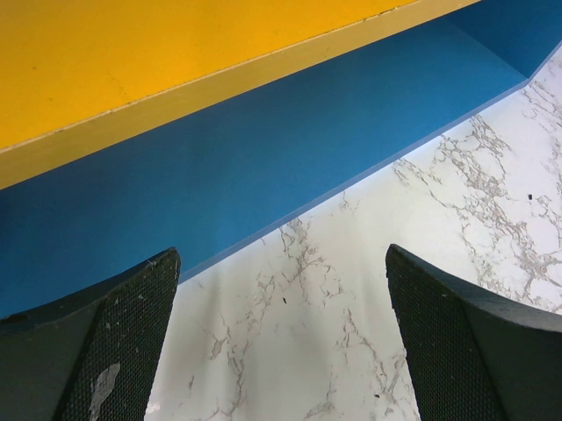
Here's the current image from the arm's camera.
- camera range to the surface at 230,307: 8.3 inches
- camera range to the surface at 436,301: 4.0 inches
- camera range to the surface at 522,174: 11.1 inches
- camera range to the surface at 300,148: 10.4 inches
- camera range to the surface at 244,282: 8.6 inches
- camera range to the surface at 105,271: 8.0 inches
